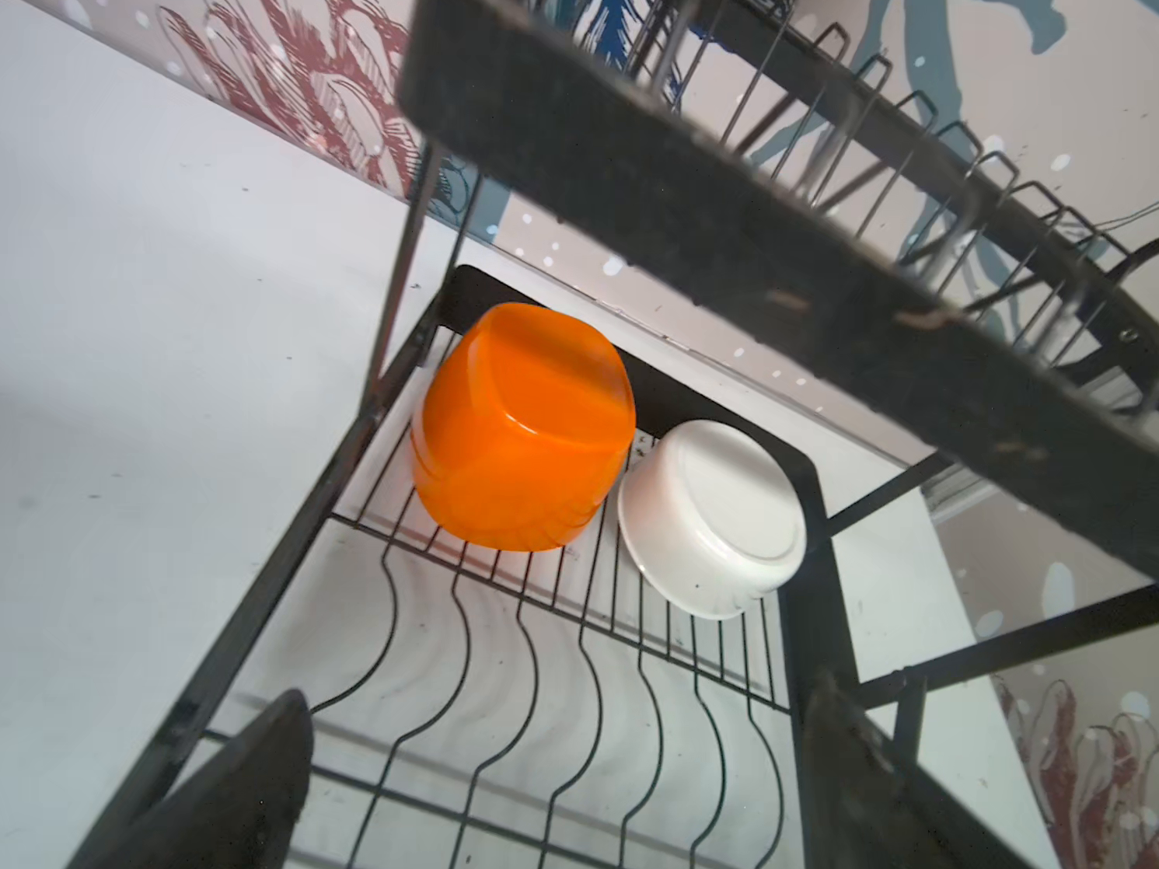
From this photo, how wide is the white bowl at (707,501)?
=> About 10.7 cm
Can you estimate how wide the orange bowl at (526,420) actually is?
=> About 10.3 cm
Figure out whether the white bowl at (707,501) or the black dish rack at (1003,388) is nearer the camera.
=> The black dish rack
